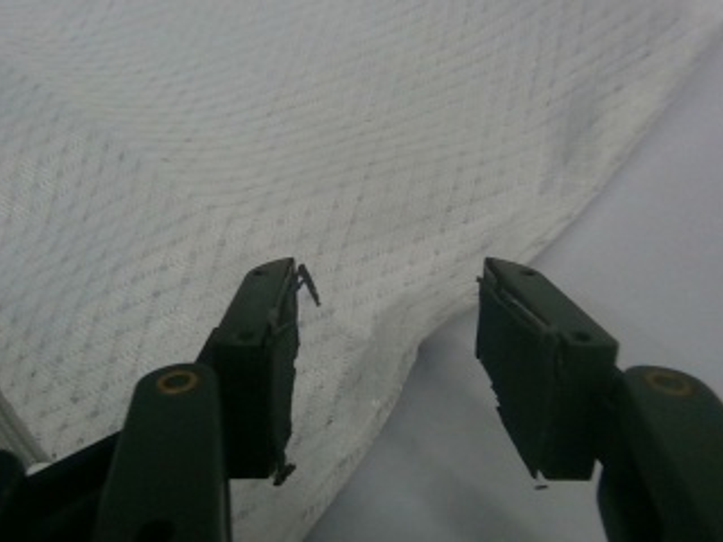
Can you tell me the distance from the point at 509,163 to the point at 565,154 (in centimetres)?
2.0

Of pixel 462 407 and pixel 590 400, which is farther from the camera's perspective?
pixel 462 407

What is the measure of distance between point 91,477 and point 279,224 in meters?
0.11

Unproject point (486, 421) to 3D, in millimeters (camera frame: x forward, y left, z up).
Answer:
(141, -36, -43)

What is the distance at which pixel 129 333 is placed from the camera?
0.477 ft

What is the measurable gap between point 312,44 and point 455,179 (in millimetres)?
84

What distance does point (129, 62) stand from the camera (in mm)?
200

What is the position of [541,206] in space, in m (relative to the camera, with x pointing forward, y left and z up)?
(0.167, -0.060, 0.022)

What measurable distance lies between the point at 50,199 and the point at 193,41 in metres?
0.09

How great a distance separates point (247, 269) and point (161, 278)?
28 millimetres

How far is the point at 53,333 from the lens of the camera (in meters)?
0.15

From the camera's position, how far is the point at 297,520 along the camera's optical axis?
0.11 metres

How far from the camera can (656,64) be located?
0.587 feet

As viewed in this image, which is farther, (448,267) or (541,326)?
(448,267)

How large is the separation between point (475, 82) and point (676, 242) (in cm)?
9.0

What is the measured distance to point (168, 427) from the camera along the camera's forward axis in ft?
0.20

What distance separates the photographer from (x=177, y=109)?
0.616ft

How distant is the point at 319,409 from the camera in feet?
0.41

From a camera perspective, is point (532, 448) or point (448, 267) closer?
point (532, 448)

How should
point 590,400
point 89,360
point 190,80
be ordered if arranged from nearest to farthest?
point 590,400, point 89,360, point 190,80

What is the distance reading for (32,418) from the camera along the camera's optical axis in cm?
12.8

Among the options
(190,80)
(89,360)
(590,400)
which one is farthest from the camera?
(190,80)

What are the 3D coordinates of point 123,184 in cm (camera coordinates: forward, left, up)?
(17.1, 8.5, 3.1)
